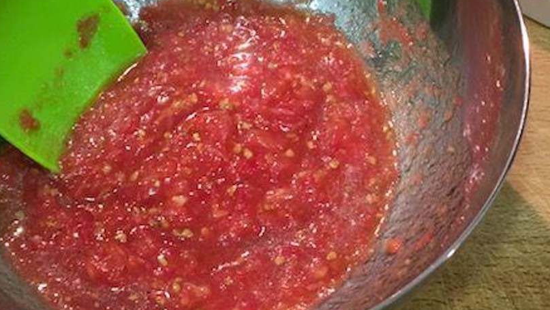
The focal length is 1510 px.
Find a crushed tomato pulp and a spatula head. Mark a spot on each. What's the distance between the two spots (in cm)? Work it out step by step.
Crushed tomato pulp: pixel (208, 177), depth ≈ 53.9 cm
Spatula head: pixel (37, 48), depth ≈ 54.9 cm
Gap in the image plane ≈ 7.8 cm
Depth gap = 54.9 - 53.9 = 1.0 cm
Total distance = √(gap in the image plane² + depth gap²) = √(7.8² + 1.0²) = 7.9 cm
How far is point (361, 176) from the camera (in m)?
0.54
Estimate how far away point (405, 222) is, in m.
0.53
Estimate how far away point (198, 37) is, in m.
0.59
